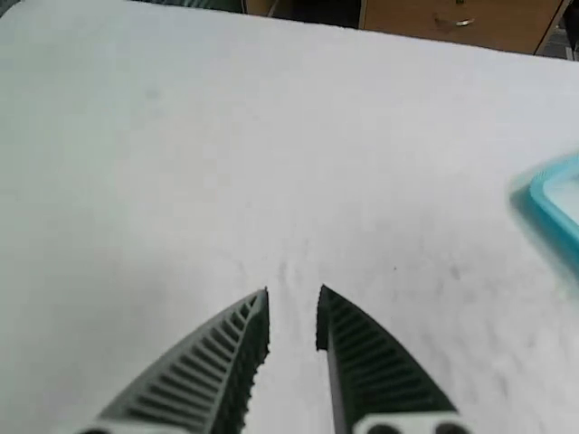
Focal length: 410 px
Operator: Which one's further back, point (x=403, y=372) or point (x=101, y=269)?
Robot: point (x=101, y=269)
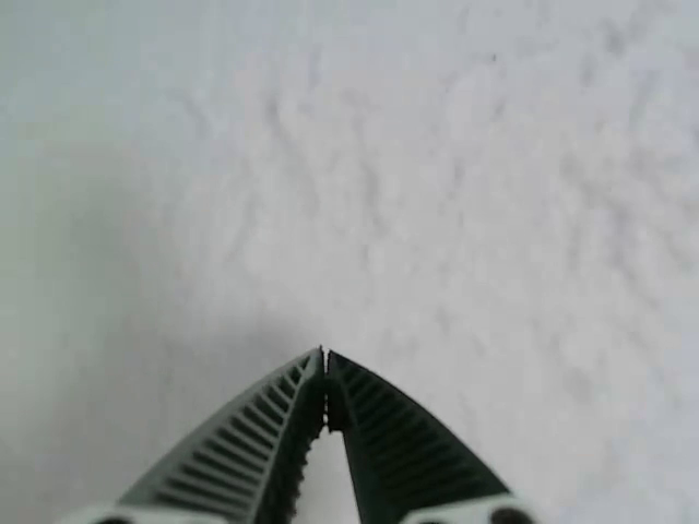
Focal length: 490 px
Operator: Which one's further back, point (x=342, y=417) or point (x=63, y=137)?
Robot: point (x=63, y=137)
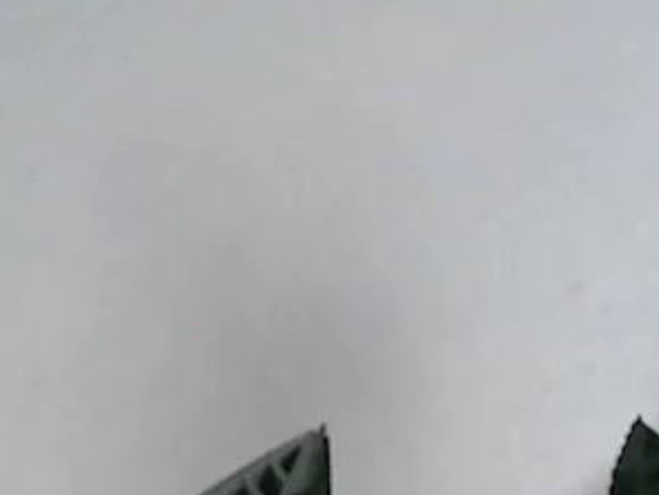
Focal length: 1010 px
Operator: Which one's further back, point (x=279, y=34) or point (x=323, y=404)?
Robot: point (x=279, y=34)
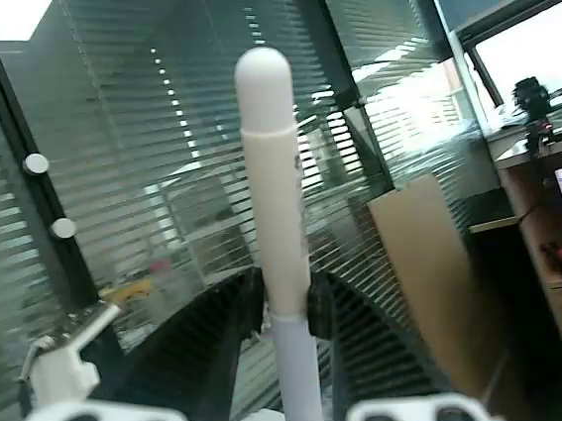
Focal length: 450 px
Operator: Which one's further back, point (x=354, y=369) or point (x=444, y=47)?
Robot: point (x=444, y=47)
